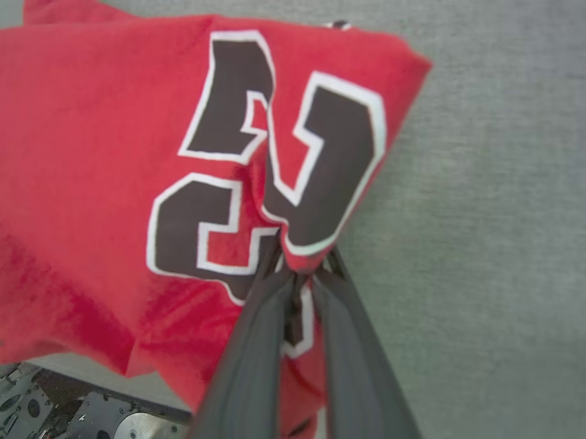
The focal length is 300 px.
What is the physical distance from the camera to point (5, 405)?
0.390 metres

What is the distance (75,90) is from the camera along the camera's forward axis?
4.60 inches

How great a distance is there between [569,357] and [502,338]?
25mm

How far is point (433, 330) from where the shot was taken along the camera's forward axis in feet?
0.385

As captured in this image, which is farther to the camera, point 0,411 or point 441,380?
point 0,411

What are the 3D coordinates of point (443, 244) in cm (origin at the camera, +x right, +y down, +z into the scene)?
(5.9, 1.0, 11.5)

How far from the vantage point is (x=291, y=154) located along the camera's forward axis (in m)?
0.072

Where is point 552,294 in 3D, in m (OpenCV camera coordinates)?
(0.097, 0.028, 0.106)

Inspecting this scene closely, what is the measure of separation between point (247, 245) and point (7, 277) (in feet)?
0.398

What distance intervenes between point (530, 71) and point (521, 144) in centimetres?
2.8

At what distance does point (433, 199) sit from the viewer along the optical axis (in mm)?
115

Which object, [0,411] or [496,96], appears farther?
[0,411]

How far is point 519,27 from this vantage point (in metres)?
0.108

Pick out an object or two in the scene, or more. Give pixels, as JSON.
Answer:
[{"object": "number", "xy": [271, 158]}]

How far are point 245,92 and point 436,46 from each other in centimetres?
8.0

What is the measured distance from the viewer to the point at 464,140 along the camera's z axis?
0.112 meters

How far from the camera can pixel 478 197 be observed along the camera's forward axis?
0.111 meters
